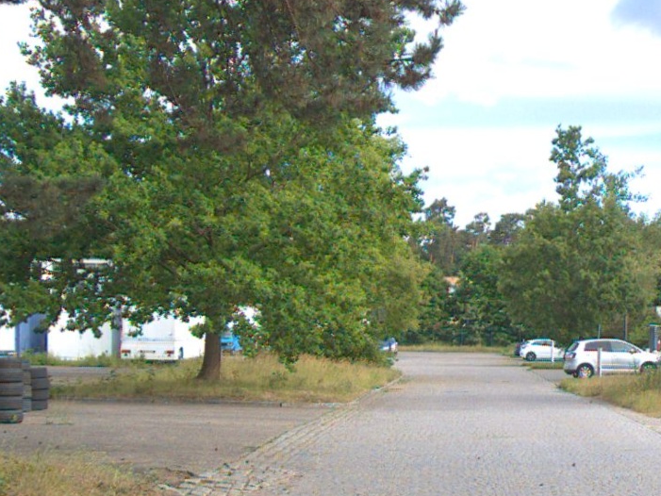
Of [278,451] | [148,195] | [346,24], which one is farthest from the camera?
[148,195]

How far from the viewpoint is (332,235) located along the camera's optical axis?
3475 centimetres

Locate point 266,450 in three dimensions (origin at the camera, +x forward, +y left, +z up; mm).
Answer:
(20745, 869, -2618)

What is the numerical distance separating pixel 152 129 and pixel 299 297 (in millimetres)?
4811

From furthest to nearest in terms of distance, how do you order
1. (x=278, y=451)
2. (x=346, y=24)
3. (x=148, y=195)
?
(x=148, y=195) → (x=278, y=451) → (x=346, y=24)

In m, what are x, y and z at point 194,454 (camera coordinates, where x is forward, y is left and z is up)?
(19.28, 1.69, -2.47)

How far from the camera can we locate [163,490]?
14.0 meters

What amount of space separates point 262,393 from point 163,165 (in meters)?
5.50

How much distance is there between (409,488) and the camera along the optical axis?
15.5 m

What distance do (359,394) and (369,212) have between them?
541 cm

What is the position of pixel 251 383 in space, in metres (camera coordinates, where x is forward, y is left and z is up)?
(38.00, 1.94, -3.20)

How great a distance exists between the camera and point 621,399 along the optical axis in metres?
36.4

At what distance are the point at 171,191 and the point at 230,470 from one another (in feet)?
58.1

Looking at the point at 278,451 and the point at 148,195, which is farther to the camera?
the point at 148,195

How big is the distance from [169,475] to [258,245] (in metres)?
18.5

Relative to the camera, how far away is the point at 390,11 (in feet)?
50.7

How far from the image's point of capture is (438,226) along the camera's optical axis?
36880 millimetres

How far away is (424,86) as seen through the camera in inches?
687

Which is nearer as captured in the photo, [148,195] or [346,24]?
[346,24]

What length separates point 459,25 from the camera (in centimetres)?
1607

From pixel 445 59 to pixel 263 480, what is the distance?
5003 millimetres

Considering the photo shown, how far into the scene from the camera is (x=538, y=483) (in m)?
16.0
